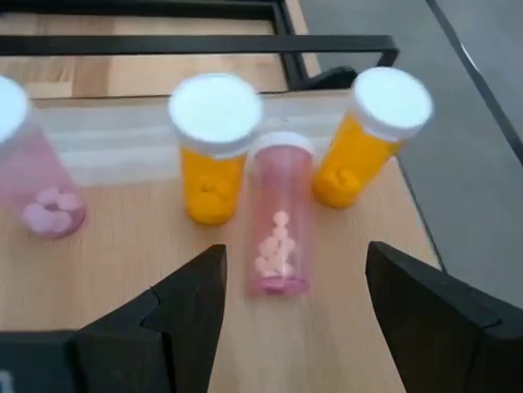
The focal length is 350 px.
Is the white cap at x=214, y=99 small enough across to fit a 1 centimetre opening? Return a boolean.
false

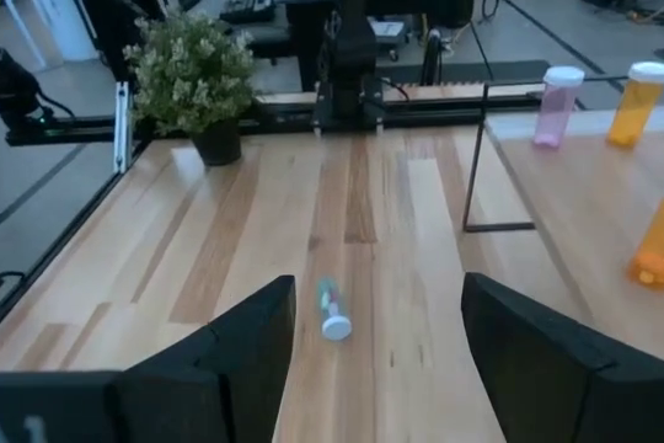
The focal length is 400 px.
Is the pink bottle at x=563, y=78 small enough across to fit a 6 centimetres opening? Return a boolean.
true

